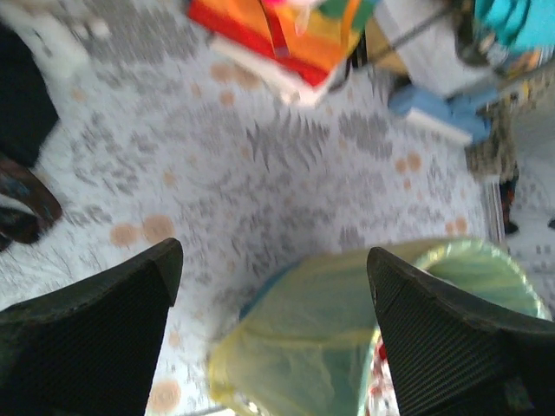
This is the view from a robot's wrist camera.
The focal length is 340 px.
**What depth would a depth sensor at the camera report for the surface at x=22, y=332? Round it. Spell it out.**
six centimetres

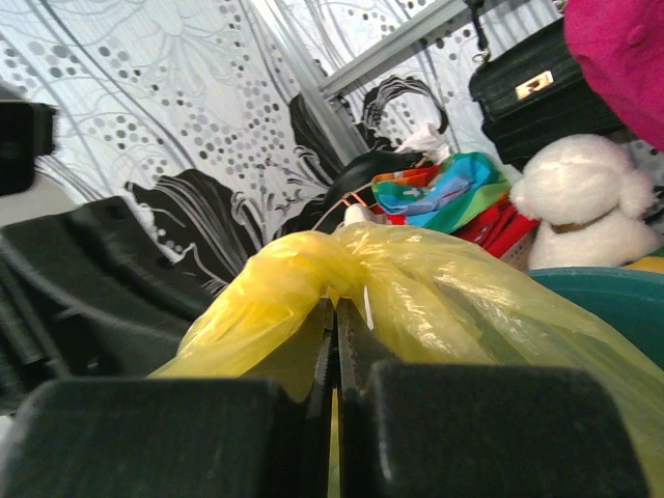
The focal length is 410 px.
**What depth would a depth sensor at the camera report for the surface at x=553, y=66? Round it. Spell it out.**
forty-six centimetres

